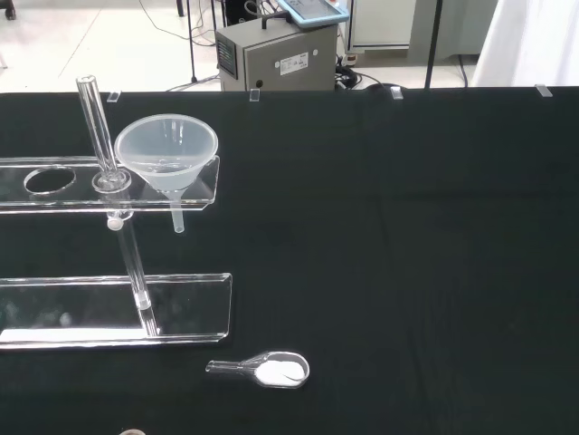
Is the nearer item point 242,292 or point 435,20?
point 242,292

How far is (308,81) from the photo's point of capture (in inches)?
88.72

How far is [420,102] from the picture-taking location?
1.028 m

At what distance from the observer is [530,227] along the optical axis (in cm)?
76.1

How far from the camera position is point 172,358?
0.589m

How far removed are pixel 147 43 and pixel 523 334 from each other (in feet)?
9.223

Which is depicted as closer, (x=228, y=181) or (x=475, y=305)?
(x=475, y=305)

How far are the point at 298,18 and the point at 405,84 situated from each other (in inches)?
27.67

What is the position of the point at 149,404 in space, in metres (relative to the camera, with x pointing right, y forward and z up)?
(-0.140, 0.548, -0.183)

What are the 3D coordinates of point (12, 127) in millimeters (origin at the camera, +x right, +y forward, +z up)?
(-474, 946, 154)

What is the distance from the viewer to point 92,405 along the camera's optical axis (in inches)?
21.57

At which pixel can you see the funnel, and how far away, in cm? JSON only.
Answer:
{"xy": [167, 159], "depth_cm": 51.5}

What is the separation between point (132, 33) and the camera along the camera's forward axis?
10.203ft

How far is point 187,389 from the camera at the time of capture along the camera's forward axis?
0.562m

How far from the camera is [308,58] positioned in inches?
86.32

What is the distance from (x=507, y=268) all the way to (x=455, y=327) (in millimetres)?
128

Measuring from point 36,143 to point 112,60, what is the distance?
83.15 inches

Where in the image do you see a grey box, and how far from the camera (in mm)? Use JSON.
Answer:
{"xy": [280, 56], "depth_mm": 2108}

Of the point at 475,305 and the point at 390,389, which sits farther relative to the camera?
the point at 475,305
